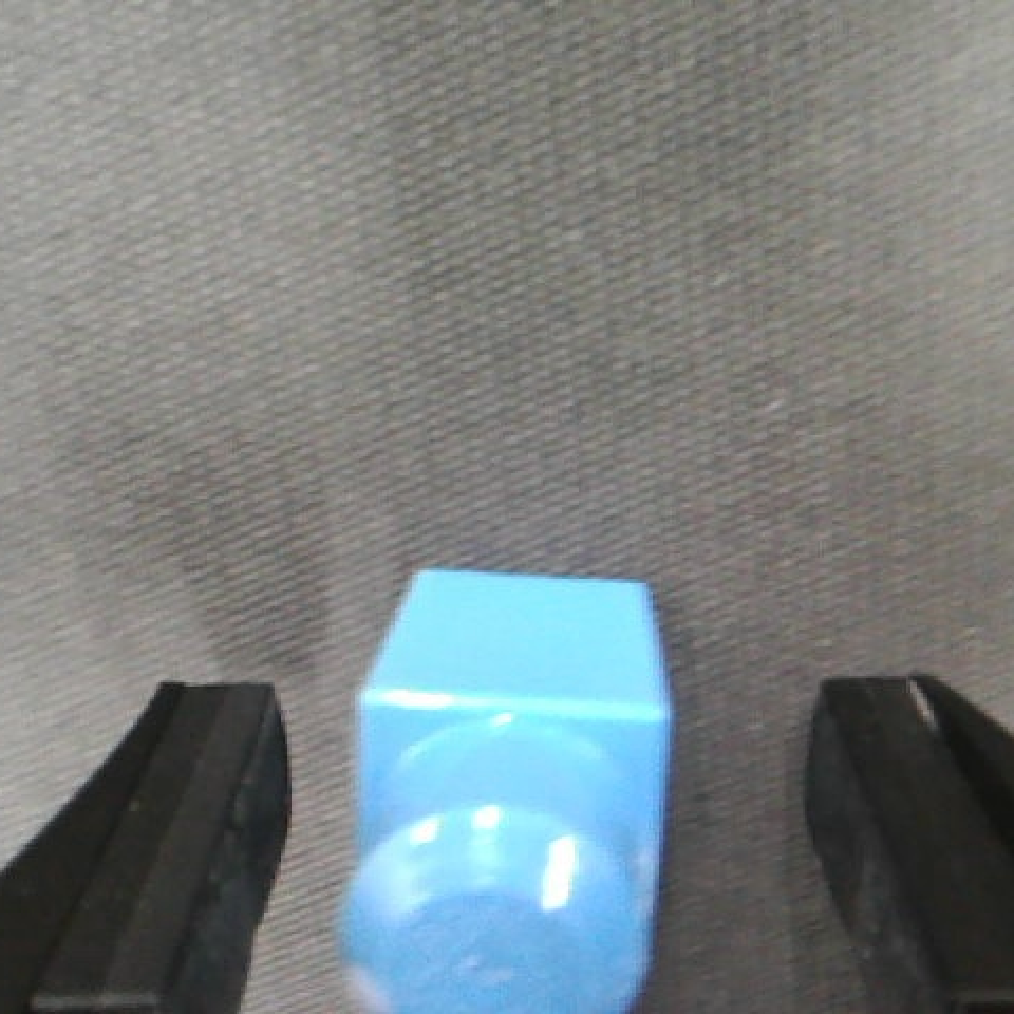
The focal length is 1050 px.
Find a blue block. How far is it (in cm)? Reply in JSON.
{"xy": [514, 712], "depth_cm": 10.3}
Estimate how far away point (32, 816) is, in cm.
14.9
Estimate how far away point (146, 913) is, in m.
0.077
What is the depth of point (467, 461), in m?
0.135
